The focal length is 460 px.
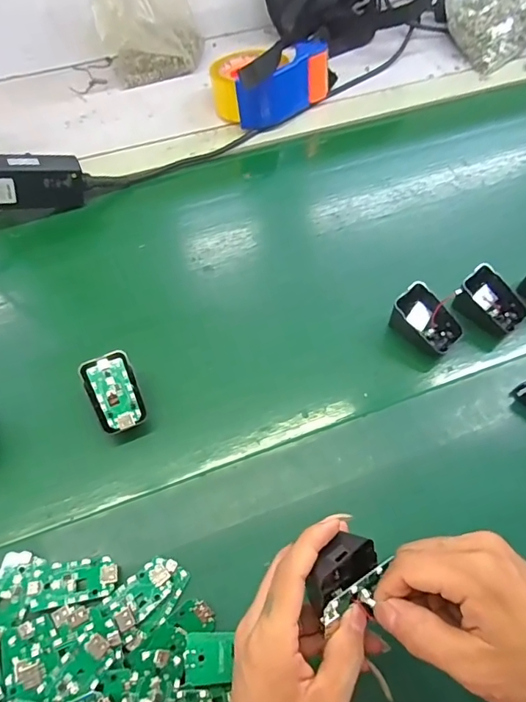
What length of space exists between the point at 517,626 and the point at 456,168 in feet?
1.842

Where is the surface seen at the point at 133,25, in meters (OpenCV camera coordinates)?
(-0.175, -0.436, 0.659)

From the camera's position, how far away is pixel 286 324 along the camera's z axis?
1.876ft

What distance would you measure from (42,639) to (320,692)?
20.9 cm

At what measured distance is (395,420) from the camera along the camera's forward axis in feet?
1.372

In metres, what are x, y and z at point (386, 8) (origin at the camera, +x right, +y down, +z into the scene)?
(0.198, -0.544, 0.777)

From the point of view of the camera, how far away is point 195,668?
0.306m

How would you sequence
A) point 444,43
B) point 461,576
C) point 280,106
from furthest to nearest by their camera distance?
point 444,43 > point 280,106 > point 461,576

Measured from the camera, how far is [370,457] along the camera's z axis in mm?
402

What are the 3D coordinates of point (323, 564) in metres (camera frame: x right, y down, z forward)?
(0.034, 0.120, 0.250)

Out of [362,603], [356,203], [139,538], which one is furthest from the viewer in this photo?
[356,203]

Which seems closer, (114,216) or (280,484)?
(280,484)

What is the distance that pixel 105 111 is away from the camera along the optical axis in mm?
682

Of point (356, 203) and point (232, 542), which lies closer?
point (232, 542)

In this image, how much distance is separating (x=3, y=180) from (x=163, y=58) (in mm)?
339

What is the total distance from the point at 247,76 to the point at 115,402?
16.45 inches

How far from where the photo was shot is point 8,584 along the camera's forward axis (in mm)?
341

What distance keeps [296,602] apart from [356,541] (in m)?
0.049

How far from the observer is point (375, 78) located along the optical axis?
71.2cm

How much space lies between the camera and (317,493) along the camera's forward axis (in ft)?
1.249

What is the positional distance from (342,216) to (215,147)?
0.650 feet

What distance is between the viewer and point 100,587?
13.24 inches
